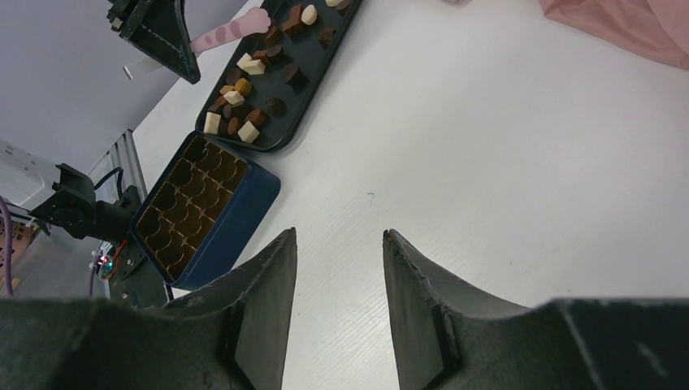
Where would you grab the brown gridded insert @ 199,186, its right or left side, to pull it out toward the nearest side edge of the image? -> left
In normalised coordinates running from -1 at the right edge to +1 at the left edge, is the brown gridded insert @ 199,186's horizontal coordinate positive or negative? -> positive
